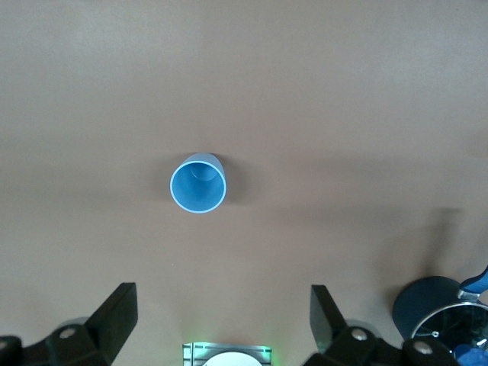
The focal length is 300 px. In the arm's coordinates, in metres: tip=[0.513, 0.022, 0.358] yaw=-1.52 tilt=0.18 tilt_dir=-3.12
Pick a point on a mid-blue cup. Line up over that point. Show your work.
Mid-blue cup: pixel (197, 184)
Spot straight below the gripper: (238, 156)
Offset right in the image: about -0.070 m
Offset up in the image: about -0.042 m
Image right, in the arm's axes = (cos(yaw), sin(yaw)) = (cos(-1.52), sin(-1.52)) = (0.051, -0.999)
Image up, in the arm's axes = (-sin(yaw), cos(yaw)) = (0.999, 0.051)
Move = offset right * image right + offset up * image up = -0.070 * (0.051, -0.999) + (-0.042) * (0.999, 0.051) = (-0.046, 0.068) m
New position = tip + move = (0.513, 0.022) + (-0.046, 0.068) = (0.467, 0.090) m
Distance to move = sqrt((-0.046)^2 + 0.068^2) = 0.082 m
Lined up before moving (within 0.02 m)? 0.082 >= 0.02, so no
